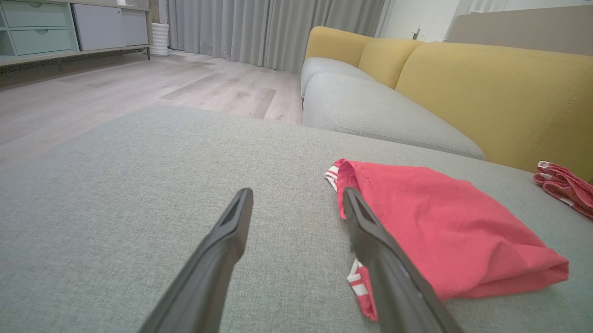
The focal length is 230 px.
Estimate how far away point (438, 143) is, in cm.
68.9
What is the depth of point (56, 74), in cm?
156.4
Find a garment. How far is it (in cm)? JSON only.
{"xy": [478, 255], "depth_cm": 19.1}
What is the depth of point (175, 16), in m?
3.184
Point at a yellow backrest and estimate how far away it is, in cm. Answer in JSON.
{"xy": [511, 94], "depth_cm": 71.0}
